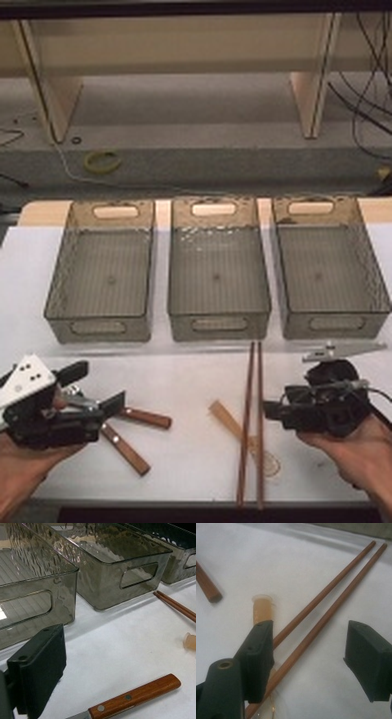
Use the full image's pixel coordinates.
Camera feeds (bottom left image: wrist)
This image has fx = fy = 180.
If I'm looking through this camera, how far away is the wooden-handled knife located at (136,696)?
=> 16.1 cm.
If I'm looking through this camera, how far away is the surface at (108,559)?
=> 41.2 cm.
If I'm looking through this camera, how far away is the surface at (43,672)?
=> 7.0 cm.
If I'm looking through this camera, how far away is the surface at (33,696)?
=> 6.4 cm.
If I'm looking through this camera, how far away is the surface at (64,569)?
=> 22.2 cm.
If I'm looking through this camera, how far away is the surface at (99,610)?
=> 26.4 cm.
